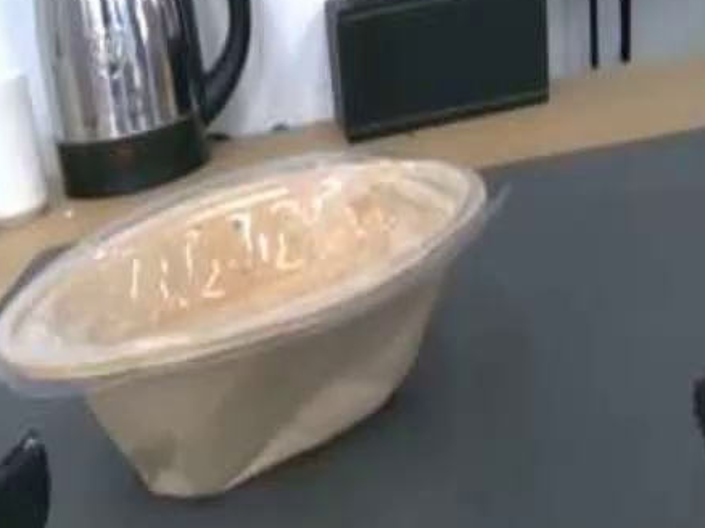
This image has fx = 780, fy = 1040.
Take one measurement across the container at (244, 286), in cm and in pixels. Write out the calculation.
Real size ≈ 13.1 cm
Edge pixels: (196, 186), (320, 443)
Size in the image = √((320 - 196)² + (443 - 186)²) = 285 px
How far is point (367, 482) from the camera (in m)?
0.30
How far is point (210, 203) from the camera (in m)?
0.39
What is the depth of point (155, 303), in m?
0.35
